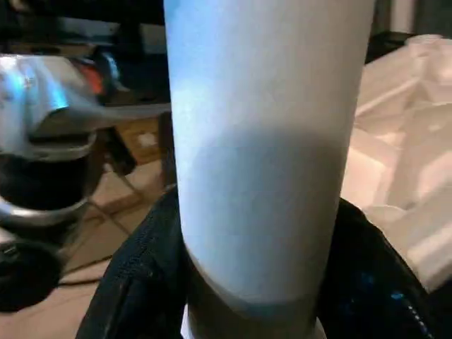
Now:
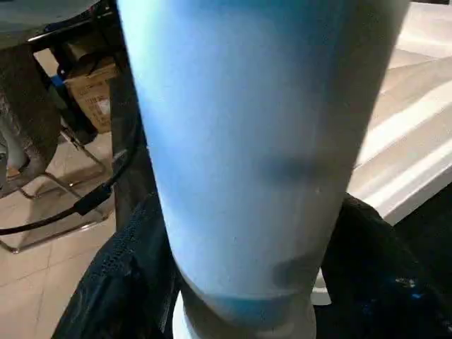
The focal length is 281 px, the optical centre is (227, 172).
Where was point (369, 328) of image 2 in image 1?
on the gripper
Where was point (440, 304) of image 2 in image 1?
on the gripper
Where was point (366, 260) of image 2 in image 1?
on the gripper
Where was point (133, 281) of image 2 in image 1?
on the gripper
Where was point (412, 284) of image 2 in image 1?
on the gripper
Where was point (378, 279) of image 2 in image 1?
on the gripper
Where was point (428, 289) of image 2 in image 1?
on the gripper
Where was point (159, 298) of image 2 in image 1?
on the gripper
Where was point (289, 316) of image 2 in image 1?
on the gripper
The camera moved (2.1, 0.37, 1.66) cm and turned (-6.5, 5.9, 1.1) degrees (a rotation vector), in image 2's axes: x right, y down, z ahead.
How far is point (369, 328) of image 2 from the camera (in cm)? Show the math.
In image 1: it moves with the camera, so can't triangulate
Depth by eye ~ 6.3 cm
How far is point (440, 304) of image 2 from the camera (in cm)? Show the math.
In image 1: it moves with the camera, so can't triangulate
Depth by eye ~ 5.6 cm
